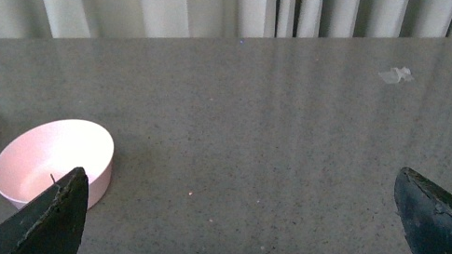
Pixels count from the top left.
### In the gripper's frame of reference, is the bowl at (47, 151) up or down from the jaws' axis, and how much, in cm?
Go 19.7 cm down.

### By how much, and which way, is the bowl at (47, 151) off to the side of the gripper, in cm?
That's 19.4 cm to the left.

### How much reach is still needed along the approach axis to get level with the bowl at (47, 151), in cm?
Estimated 25.6 cm.

